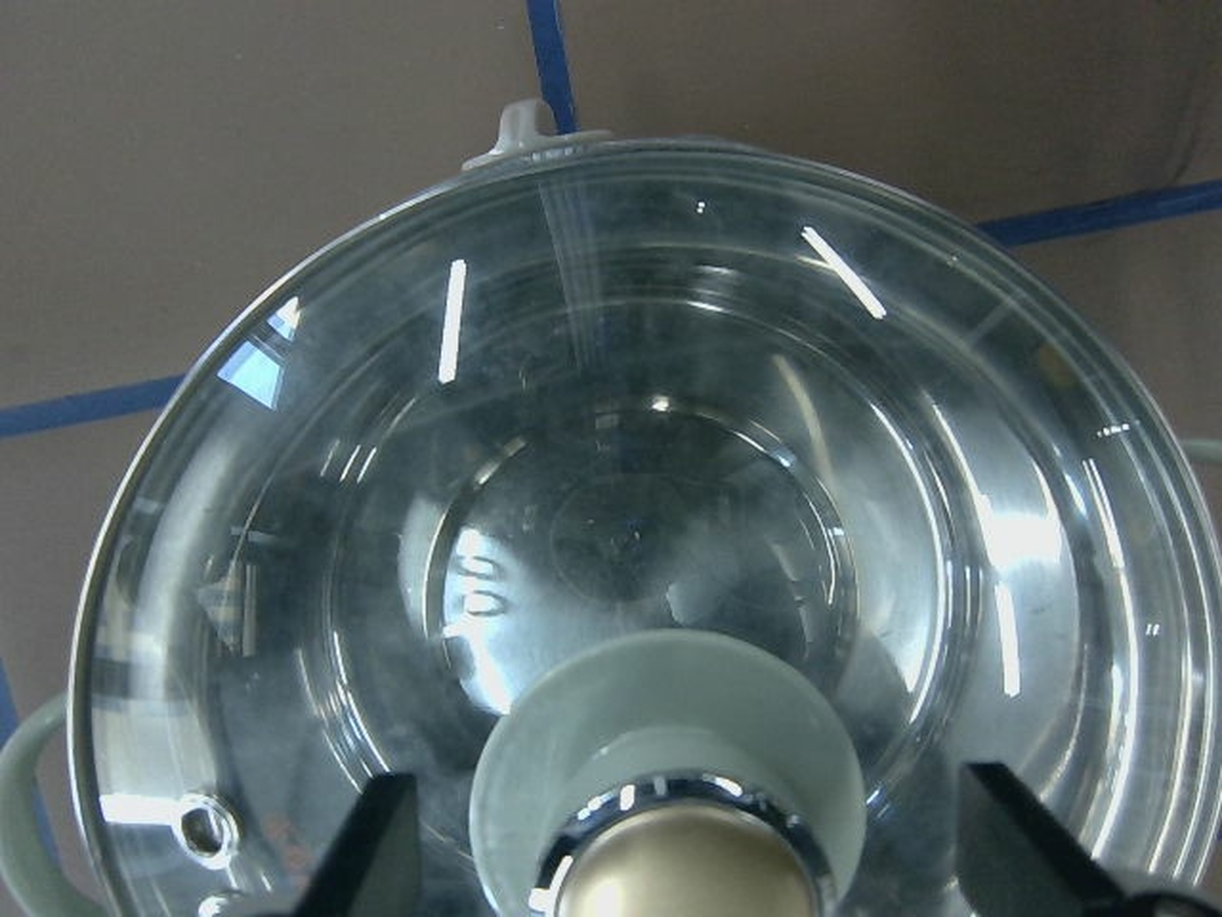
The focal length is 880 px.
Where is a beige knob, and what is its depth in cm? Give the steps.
Location: (684, 858)
Edges: (577, 859), (797, 859)
Apparent size = 797 − 577 = 220 px
True size ≈ 3.2 cm
Depth = focal length × true size ÷ apparent size = 880 × 3.2 ÷ 220 = 12.8 cm
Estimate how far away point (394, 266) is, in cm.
17.8
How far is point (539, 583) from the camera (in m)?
0.26
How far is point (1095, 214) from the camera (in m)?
0.30
